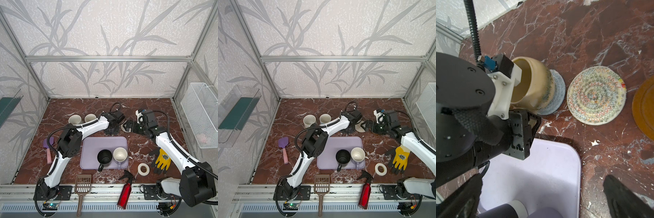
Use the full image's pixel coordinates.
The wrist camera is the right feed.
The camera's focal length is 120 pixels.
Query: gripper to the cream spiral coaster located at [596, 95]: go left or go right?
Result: right
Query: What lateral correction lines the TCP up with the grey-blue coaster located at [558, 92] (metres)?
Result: 0.042 to the right
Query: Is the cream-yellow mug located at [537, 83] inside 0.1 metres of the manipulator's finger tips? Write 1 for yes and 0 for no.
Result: 0
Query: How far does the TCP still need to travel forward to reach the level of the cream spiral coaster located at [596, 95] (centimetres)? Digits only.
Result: 15.6
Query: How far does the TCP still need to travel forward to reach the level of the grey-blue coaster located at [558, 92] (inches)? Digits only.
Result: 8.0
